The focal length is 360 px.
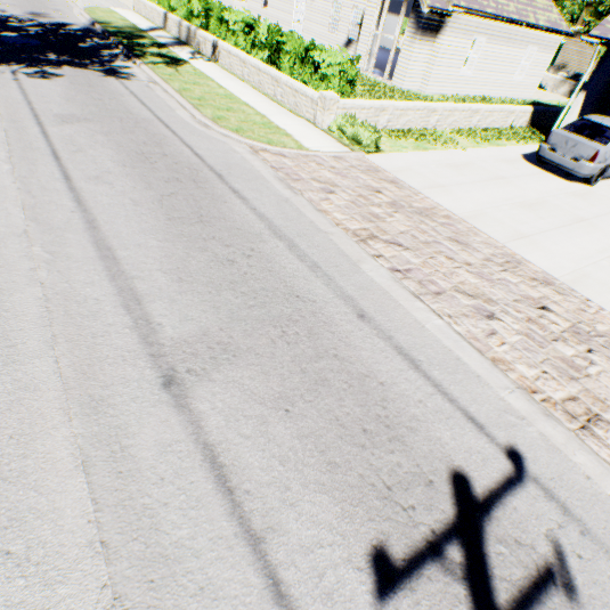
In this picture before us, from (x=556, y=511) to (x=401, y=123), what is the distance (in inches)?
500

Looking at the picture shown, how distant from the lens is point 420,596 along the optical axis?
8.84ft

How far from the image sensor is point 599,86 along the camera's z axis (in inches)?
580

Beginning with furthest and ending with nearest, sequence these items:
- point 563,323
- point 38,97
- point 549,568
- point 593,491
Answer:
point 38,97 → point 563,323 → point 593,491 → point 549,568

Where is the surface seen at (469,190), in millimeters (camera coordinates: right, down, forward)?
(4265, -2929, 9749)

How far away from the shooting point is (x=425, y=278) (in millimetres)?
6089

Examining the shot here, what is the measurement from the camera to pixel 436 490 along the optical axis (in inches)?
132

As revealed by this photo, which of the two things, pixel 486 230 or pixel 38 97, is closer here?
pixel 486 230

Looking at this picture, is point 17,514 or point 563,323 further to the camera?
point 563,323

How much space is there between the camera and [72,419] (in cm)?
331

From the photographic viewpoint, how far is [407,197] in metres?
8.66

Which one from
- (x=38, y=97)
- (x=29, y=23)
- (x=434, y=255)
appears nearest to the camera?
(x=434, y=255)

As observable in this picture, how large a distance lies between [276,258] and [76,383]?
3.29m

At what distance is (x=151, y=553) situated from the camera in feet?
8.59

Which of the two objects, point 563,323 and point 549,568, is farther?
point 563,323

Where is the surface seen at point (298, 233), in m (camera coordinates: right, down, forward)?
(-0.13, -1.25, 6.57)

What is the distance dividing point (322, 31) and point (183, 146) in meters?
21.4

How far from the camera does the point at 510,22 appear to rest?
19.1 m

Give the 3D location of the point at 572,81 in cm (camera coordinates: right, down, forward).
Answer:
(1954, -1619, 2796)

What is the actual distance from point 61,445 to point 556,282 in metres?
7.98

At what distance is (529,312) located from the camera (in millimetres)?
5837

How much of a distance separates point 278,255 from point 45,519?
4340 mm

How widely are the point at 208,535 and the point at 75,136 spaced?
8.70 m
